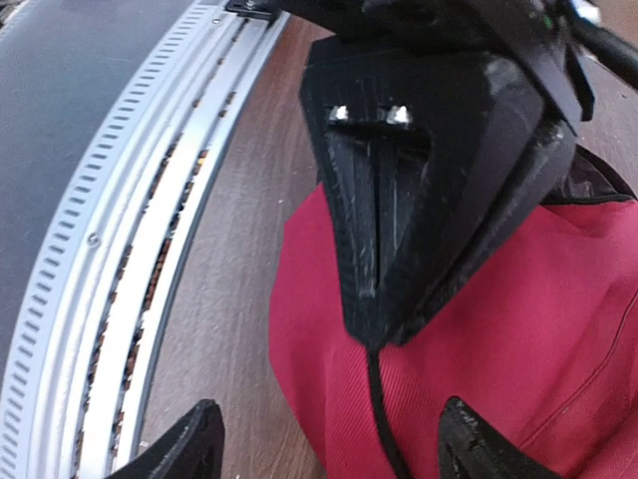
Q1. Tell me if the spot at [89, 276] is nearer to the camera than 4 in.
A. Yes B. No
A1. B

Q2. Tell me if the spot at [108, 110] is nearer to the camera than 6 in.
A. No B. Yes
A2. A

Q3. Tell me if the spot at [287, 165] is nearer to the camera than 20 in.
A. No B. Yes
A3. B

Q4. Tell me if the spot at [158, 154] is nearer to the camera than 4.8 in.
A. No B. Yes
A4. A

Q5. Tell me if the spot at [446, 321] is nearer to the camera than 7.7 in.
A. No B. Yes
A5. B

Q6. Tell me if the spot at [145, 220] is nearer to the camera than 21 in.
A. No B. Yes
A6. B

